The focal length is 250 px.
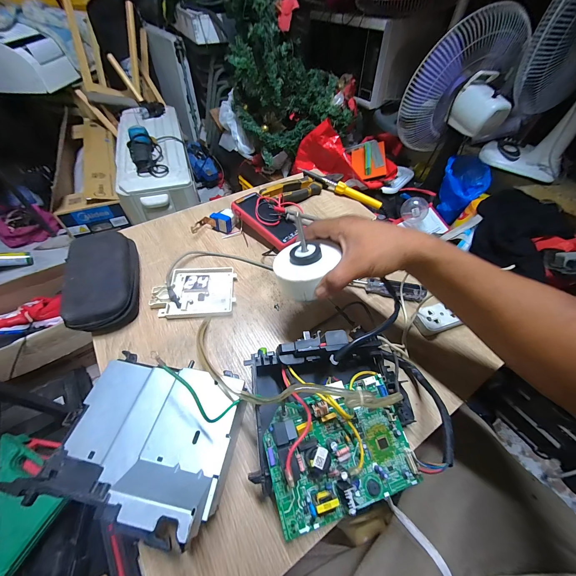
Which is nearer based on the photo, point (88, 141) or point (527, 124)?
point (527, 124)

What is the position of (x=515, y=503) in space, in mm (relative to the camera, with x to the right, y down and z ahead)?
(348, 330, 385)

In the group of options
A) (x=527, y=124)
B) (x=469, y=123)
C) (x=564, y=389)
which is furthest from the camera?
(x=527, y=124)

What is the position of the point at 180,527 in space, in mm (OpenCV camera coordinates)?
(-86, 191, 200)

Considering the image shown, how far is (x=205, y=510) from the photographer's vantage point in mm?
226

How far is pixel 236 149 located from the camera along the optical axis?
129.3 cm

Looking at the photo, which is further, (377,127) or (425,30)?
(377,127)

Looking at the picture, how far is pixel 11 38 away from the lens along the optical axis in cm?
114.8

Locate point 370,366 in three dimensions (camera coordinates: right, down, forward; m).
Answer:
(0.117, 0.112, 0.357)

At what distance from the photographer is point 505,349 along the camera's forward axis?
11.09 inches

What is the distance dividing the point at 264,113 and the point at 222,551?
1440 millimetres

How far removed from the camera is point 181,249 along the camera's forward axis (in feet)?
1.627

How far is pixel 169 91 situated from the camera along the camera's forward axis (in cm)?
159.9

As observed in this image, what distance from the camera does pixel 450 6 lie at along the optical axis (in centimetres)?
86.9

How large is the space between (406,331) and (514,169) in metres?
0.970

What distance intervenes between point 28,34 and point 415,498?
2.272 metres

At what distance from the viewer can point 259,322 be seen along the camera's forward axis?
41.4 cm

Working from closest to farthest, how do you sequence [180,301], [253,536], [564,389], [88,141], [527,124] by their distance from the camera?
[564,389] → [253,536] → [180,301] → [527,124] → [88,141]

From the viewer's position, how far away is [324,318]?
1.356ft

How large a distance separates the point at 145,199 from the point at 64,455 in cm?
89.7

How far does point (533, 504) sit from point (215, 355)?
0.534 m

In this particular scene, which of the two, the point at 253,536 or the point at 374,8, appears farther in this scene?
the point at 374,8

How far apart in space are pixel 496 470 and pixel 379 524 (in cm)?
23.1
